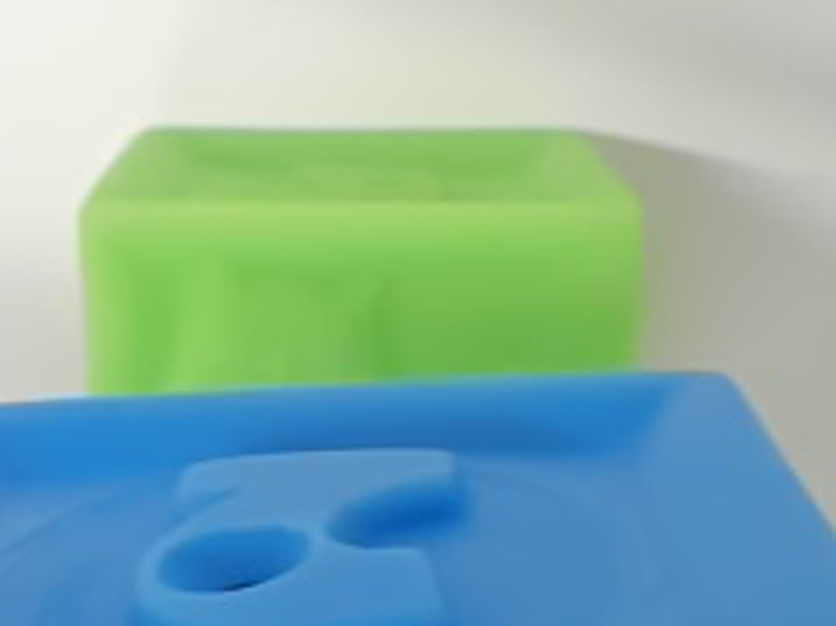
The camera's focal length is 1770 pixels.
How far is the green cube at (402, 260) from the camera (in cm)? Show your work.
Physical span ≈ 5.5 cm
Endpoints: (85, 260), (638, 260)
Span in the image = 638 - 85 = 553 px
Depth = focal length · physical span / span in the image = 1770 · 5.5 / 553 = 17.6 cm
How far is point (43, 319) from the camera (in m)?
0.231
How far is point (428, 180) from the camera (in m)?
0.192
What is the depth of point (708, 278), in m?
0.230
